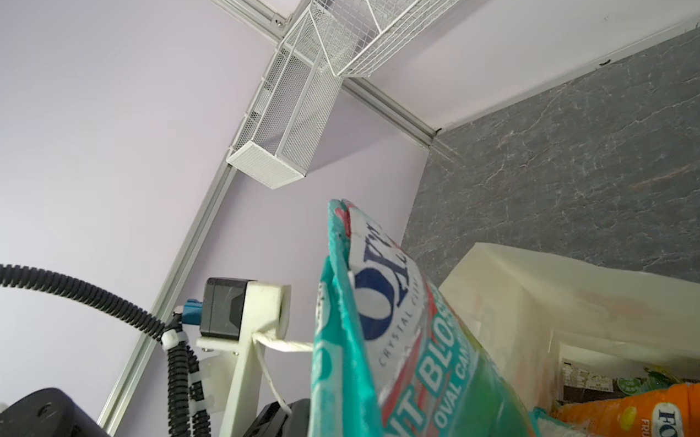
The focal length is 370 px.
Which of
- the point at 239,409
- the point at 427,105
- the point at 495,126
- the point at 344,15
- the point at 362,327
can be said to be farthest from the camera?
the point at 427,105

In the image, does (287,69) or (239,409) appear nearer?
(239,409)

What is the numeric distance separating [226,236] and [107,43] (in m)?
0.37

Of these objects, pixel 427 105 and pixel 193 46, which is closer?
pixel 193 46

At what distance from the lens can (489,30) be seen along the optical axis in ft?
2.01

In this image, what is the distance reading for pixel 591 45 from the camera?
0.58 metres

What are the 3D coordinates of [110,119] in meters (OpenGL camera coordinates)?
(-0.400, 0.156, -0.578)

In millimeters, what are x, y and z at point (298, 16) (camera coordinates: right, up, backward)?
(-92, 332, -637)

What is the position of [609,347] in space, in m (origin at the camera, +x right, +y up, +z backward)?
(0.224, -0.105, -0.351)

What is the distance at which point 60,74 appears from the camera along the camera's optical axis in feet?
1.80

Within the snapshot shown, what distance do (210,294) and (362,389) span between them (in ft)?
0.48

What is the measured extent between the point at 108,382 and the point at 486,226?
2.101 ft

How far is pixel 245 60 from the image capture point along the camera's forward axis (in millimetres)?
699

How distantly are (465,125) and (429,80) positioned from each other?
0.11m

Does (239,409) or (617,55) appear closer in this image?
(239,409)

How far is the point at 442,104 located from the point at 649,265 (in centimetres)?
48.5

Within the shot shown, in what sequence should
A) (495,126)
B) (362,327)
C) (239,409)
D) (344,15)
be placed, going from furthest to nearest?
(495,126) > (344,15) > (239,409) > (362,327)

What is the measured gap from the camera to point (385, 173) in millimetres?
842

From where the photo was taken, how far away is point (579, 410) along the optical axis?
0.31 m

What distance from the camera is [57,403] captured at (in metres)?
0.17

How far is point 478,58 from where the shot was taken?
66.6cm

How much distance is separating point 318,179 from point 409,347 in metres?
0.67

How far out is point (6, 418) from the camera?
17.1 cm
